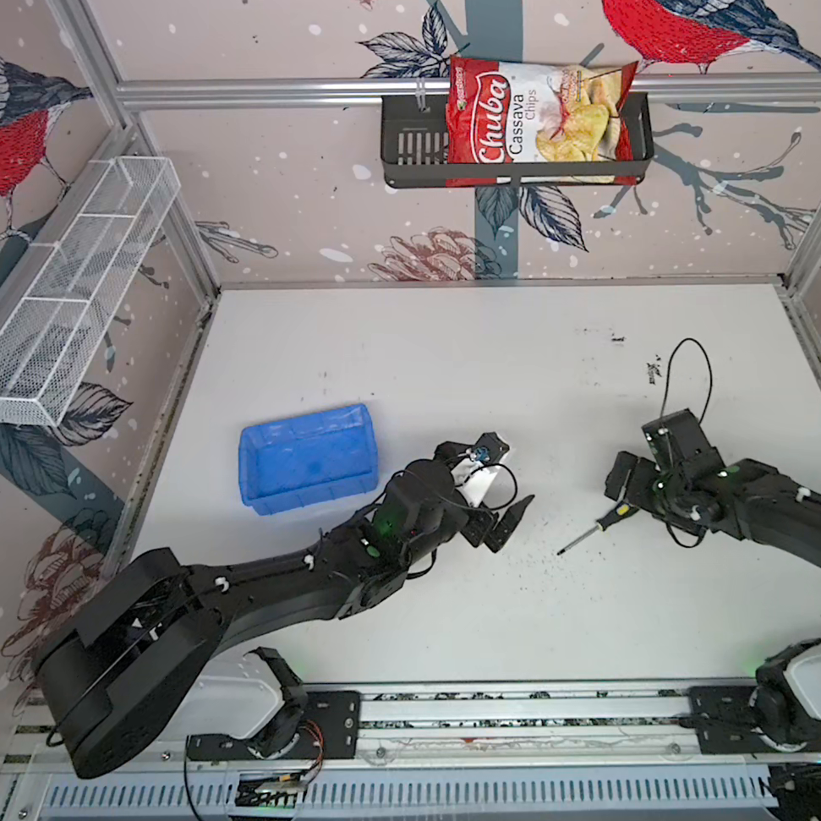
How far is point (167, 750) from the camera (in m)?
0.727
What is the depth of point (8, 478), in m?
0.754
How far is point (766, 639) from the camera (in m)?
0.817
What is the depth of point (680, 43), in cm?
93.0
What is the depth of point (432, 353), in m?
1.105
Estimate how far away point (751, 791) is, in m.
0.706
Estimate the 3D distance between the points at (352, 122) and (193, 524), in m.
0.678
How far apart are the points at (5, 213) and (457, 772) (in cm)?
87.1
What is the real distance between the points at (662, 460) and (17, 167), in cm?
88.4
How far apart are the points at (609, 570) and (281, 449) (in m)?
0.539
